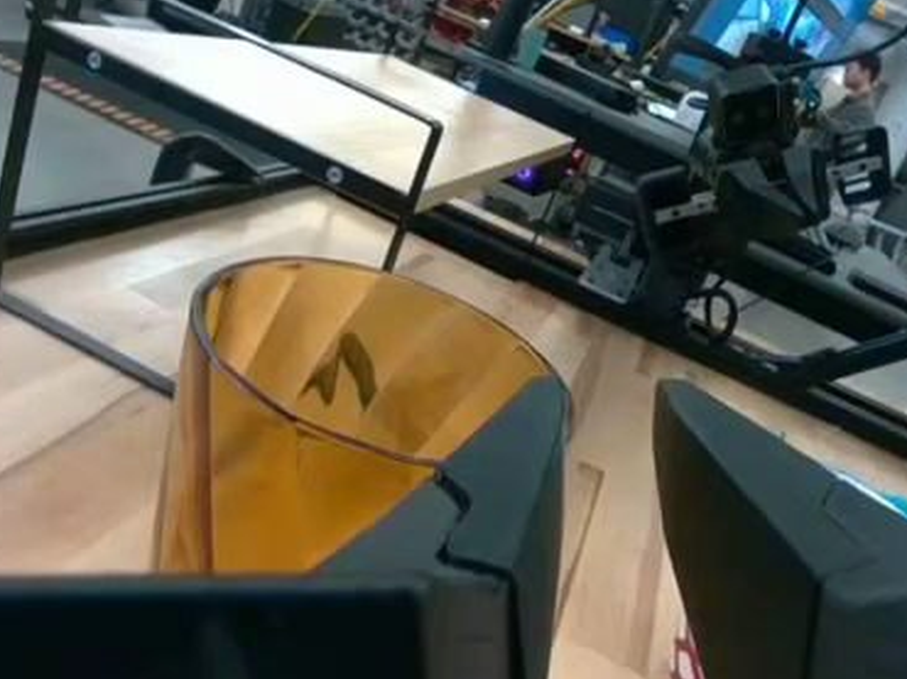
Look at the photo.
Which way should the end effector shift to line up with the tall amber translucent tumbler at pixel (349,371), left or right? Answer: left
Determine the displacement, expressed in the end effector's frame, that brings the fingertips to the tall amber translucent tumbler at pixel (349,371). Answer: left by 60 millimeters, down by 39 millimeters, forward by 89 millimeters
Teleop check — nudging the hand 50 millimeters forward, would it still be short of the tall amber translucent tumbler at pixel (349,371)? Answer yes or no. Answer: yes
